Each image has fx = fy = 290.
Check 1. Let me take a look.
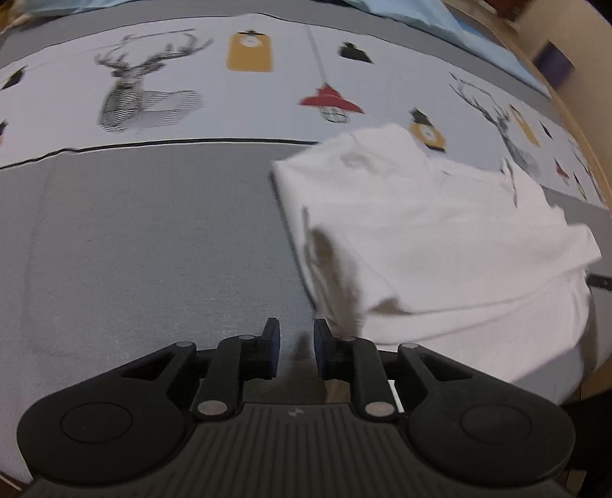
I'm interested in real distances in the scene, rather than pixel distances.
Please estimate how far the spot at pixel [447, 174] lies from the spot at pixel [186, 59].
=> 36.4 cm
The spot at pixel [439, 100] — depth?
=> 37.3 cm
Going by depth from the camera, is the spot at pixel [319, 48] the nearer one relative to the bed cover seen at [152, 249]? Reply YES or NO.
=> NO
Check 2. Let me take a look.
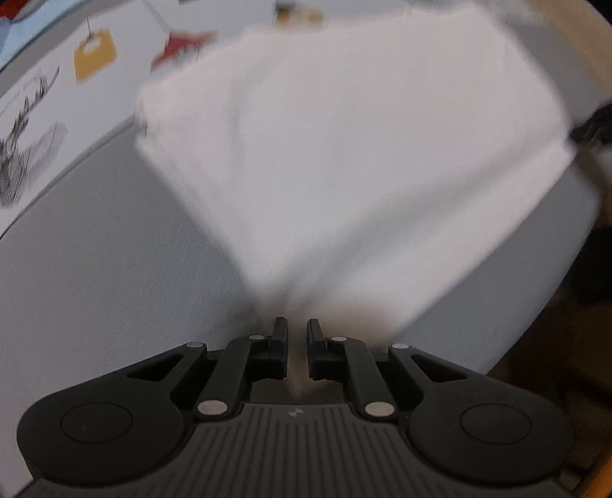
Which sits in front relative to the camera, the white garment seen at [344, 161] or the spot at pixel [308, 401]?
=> the spot at pixel [308, 401]
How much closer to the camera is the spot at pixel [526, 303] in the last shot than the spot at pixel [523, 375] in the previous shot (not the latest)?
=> 5.1 cm
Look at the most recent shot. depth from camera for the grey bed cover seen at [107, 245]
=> 17.8 cm
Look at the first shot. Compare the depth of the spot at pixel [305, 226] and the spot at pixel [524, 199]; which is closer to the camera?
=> the spot at pixel [305, 226]
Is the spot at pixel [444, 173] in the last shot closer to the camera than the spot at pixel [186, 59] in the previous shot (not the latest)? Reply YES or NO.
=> YES
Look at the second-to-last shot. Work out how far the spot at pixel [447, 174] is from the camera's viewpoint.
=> 29.9 cm
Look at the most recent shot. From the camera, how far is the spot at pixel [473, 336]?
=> 17.2 cm
